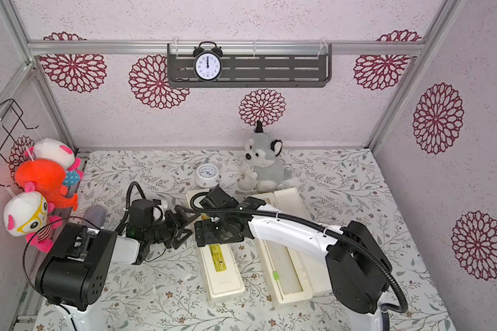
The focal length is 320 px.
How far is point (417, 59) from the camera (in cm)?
97.0
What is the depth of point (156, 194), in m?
1.106
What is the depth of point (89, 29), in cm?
91.9
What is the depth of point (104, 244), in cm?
53.6
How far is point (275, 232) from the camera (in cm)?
60.4
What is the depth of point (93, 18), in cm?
90.0
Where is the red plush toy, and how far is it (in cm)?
(46, 176), 89.0 cm
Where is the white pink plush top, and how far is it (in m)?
(55, 150), 0.965 m
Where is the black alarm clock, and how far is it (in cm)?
(207, 61), 91.1 cm
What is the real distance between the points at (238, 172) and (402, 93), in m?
0.611
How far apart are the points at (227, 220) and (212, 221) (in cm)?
14.4
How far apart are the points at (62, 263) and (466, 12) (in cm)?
113.6
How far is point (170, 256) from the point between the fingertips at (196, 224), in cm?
12.6
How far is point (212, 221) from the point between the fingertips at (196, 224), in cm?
13.6
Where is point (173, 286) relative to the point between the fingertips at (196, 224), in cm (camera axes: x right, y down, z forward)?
-6.5, 16.7, -5.9
